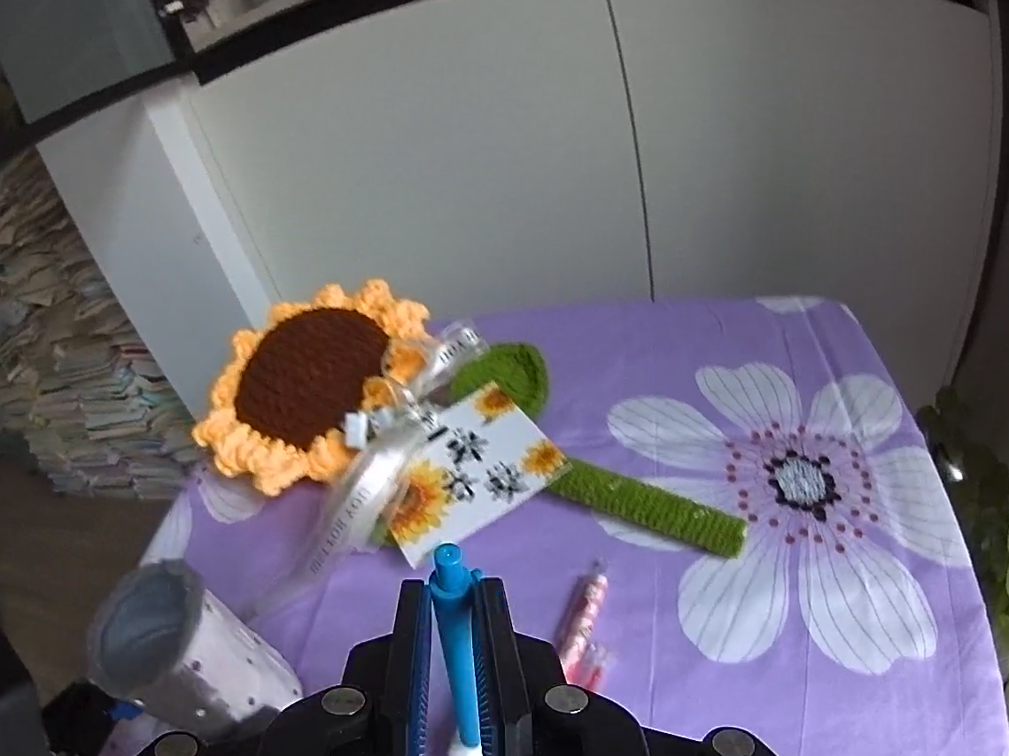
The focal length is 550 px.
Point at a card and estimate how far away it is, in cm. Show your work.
Position in the image: (485, 460)
Opposite edges: (394, 512), (534, 423)
Size in pixels = sqrt((534 - 394)^2 + (512 - 423)^2) = 166 px
Real size: about 10.1 cm
Depth = focal length * real size / size in pixels = 550 * 10.1 / 166 = 33.5 cm
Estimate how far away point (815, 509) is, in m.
0.271
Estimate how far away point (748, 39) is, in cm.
39.1
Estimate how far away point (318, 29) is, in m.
0.485
